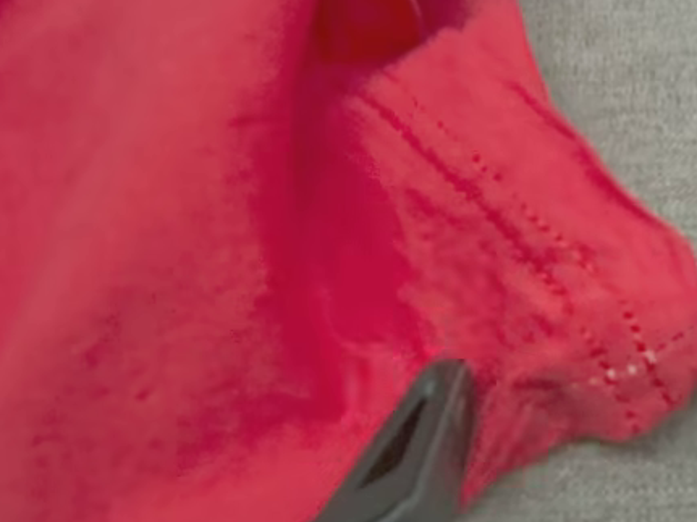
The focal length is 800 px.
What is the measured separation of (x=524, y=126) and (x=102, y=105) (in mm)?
61

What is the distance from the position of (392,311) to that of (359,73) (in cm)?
3.9

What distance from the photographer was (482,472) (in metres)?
0.100

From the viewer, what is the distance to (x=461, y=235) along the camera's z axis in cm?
10.8

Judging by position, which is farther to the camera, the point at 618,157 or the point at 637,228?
the point at 618,157

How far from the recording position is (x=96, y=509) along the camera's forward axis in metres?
0.110

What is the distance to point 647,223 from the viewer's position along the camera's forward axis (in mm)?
96

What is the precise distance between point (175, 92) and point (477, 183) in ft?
0.135

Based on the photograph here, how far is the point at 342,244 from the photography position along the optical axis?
0.118m

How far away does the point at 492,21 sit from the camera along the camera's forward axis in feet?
0.413

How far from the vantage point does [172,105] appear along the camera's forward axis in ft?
0.382

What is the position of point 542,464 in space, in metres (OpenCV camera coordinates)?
(0.024, 0.026, 0.100)

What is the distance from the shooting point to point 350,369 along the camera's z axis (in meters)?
0.112

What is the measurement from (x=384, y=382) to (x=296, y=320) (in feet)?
0.046

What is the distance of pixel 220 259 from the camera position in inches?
4.36

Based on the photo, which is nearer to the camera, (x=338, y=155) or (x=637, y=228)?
(x=637, y=228)

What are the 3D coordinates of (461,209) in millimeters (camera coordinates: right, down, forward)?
(15, -7, 109)

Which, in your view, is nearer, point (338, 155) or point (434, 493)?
point (434, 493)

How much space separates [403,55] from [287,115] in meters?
0.023

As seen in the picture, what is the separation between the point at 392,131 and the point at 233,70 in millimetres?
22

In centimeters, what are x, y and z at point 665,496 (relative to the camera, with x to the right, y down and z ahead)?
(3.8, 2.9, 9.1)
